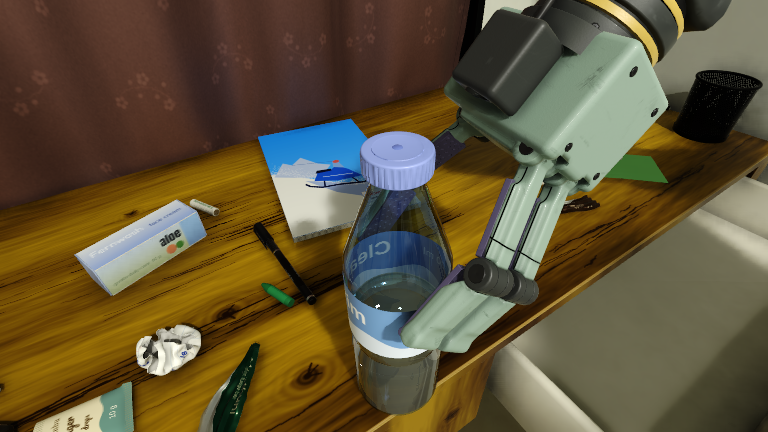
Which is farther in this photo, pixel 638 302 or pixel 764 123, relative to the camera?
pixel 764 123

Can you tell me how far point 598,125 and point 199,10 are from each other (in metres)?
0.545

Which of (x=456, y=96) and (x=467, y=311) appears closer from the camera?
(x=467, y=311)

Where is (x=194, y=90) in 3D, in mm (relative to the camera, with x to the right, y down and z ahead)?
(-274, -181, 540)

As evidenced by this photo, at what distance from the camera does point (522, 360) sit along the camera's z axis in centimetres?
35.0

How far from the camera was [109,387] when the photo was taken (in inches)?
11.89

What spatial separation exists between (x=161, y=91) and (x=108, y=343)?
33.7 centimetres

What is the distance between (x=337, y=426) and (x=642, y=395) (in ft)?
1.095

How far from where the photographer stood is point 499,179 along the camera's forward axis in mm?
522

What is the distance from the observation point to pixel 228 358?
0.320m

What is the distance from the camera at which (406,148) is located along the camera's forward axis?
170 millimetres

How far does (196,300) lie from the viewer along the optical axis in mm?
369

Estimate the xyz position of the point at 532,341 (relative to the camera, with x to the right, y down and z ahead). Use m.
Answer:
(0.178, 0.151, 0.449)

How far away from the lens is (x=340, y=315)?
351mm

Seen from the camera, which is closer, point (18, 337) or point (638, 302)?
point (18, 337)

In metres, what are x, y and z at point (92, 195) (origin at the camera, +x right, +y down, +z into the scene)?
(-0.400, -0.028, 0.513)

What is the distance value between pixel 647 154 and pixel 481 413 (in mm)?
777

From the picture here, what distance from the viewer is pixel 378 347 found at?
0.221 metres

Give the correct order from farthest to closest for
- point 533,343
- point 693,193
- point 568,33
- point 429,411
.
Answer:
point 693,193 → point 533,343 → point 429,411 → point 568,33

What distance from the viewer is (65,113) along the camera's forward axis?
0.492 metres

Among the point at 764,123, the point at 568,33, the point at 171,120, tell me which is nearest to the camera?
the point at 568,33

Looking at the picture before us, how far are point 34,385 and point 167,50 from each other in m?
0.395

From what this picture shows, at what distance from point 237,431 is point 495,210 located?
24.9cm
